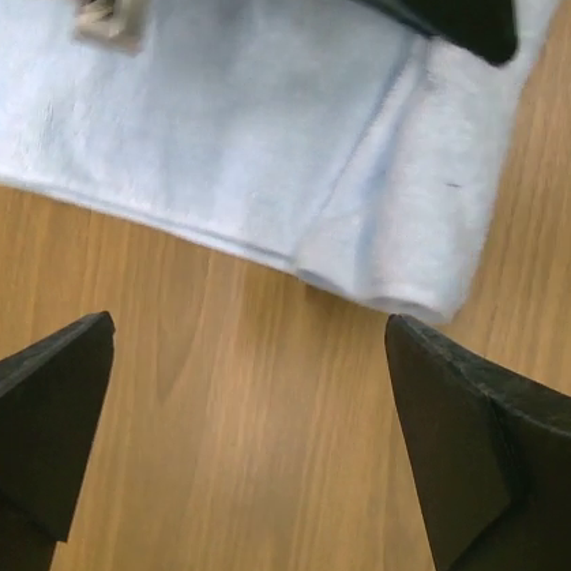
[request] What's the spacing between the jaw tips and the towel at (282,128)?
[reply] 142 millimeters in a straight line.
